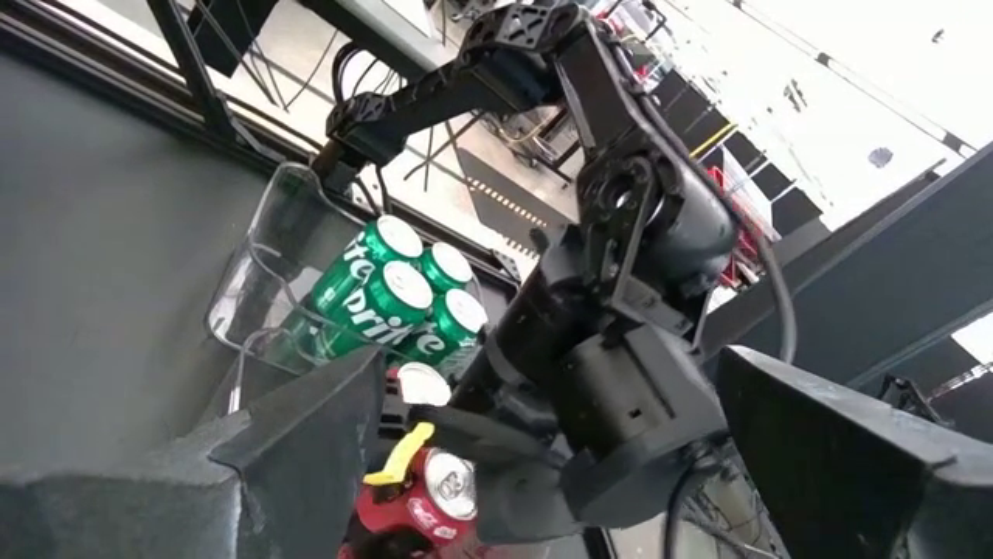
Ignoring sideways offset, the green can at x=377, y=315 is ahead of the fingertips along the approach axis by 30.8 centimetres.
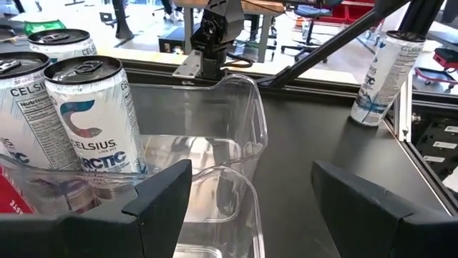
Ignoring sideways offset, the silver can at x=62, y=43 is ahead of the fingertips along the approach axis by 14.5 centimetres.
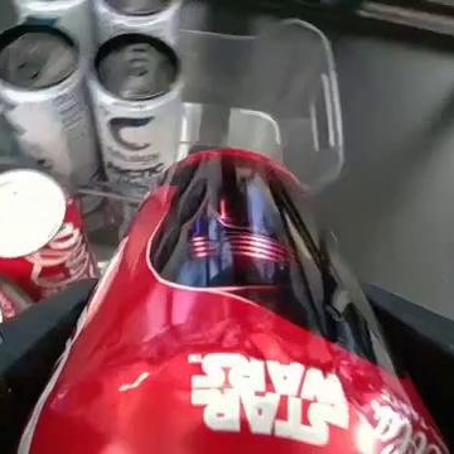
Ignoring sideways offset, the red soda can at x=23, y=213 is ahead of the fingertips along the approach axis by 12.7 centimetres.
